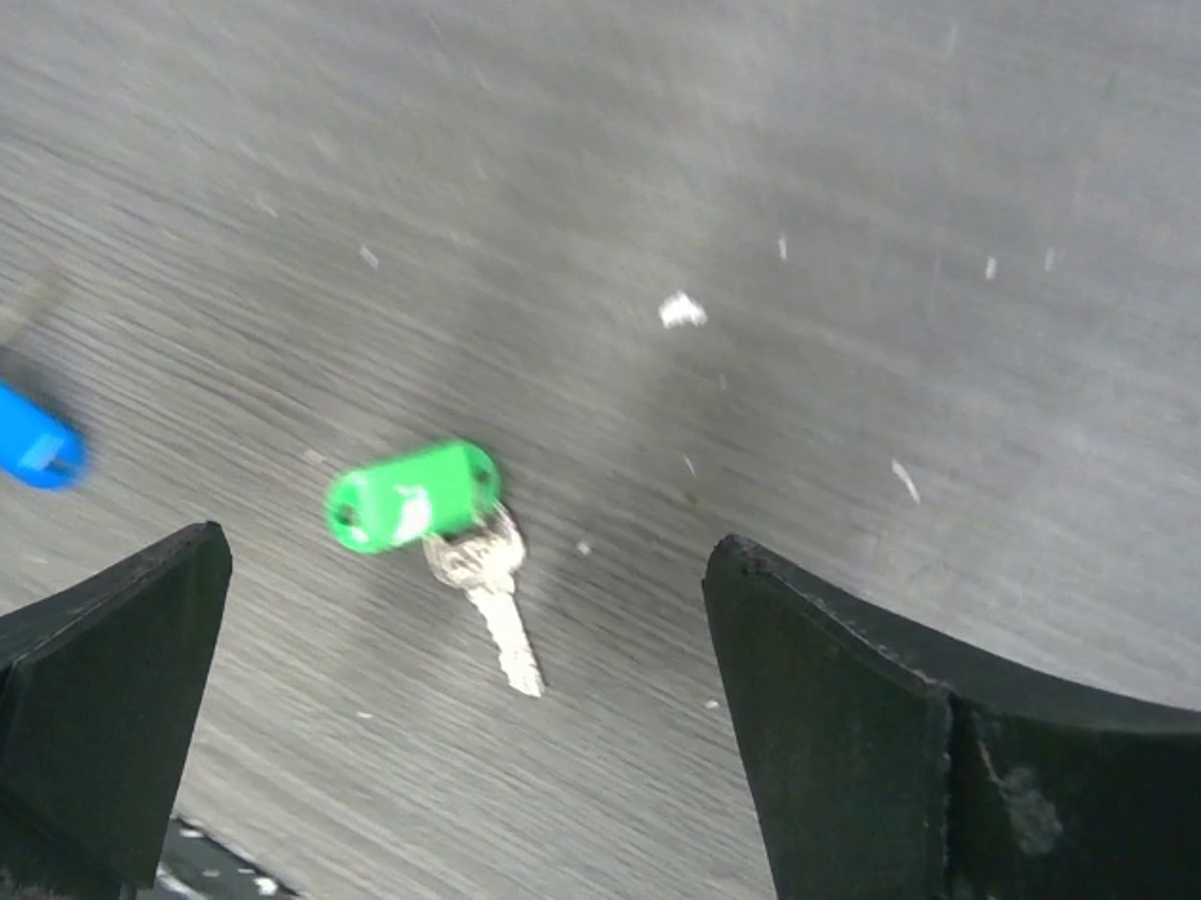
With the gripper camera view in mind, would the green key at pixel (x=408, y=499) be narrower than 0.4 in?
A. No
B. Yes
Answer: A
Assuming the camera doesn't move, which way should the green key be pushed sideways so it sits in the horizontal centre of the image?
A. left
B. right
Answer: B
